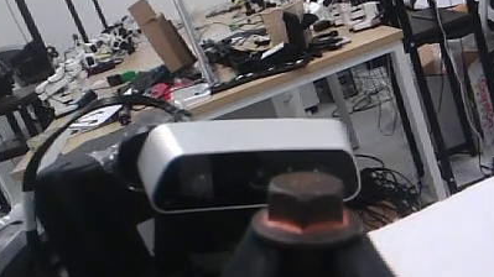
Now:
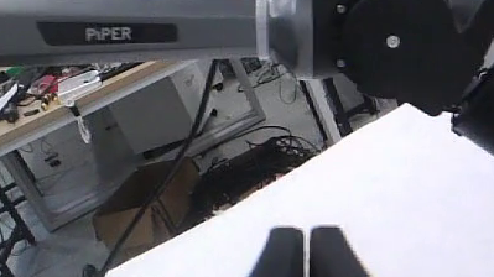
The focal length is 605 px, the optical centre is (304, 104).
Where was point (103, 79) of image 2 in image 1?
[213, 93]
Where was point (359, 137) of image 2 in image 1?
[488, 187]
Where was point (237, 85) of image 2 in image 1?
[332, 110]
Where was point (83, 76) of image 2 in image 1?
[194, 87]
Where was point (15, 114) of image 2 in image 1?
[128, 117]
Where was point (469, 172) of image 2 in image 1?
out of view
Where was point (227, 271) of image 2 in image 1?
out of view
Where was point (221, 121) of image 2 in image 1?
hidden
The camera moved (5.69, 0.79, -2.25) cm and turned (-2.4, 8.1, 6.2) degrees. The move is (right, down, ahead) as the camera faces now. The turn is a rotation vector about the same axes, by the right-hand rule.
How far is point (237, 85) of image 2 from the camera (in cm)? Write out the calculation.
Same point in image 1: (332, 110)
Lens distortion: small
Corrected for the turn = (332, 110) rotated by (2.4, -8.1, -6.2) degrees = (246, 86)
Shift in x = 246 - 237 = 9 px, too small to triangulate
Depth ≈ 361.3 cm
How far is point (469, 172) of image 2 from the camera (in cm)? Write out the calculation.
Same point in image 1: out of view, so can't triangulate
Depth ≈ 66.4 cm
